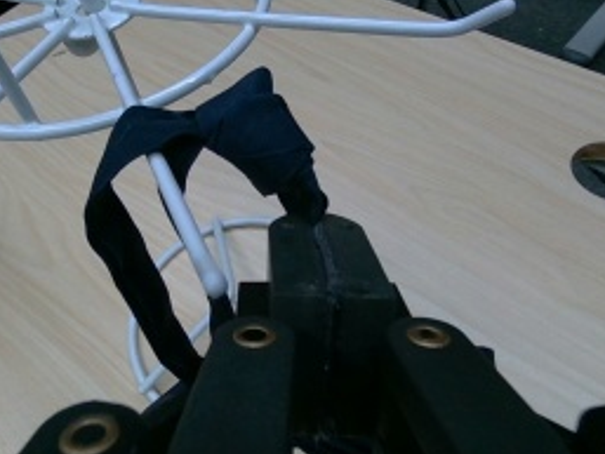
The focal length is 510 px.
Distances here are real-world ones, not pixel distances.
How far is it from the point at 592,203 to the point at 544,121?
0.07 metres

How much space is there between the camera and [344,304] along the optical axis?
83 mm

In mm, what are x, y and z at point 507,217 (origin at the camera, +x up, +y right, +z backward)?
(6, 127, -329)

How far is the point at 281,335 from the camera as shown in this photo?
7.5 cm

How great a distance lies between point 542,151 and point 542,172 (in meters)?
0.02

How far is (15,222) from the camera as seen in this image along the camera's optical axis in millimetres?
356

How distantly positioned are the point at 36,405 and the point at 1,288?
3.56 inches

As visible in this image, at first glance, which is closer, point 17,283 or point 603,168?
point 17,283

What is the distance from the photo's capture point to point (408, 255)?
0.32 metres

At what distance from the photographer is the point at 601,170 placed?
1.188 feet

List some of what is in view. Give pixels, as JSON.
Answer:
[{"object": "dark blue knotted fabric band", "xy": [238, 123]}, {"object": "rack", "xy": [3, 36]}]

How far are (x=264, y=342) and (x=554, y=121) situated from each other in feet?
1.18

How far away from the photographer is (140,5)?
139mm

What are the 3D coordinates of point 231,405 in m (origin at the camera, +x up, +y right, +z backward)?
(-0.021, -0.008, -0.060)

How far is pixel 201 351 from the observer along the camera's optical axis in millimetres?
291

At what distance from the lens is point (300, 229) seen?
4.57 inches

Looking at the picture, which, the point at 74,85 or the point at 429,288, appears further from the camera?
the point at 74,85

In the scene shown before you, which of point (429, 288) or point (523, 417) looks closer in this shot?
point (523, 417)
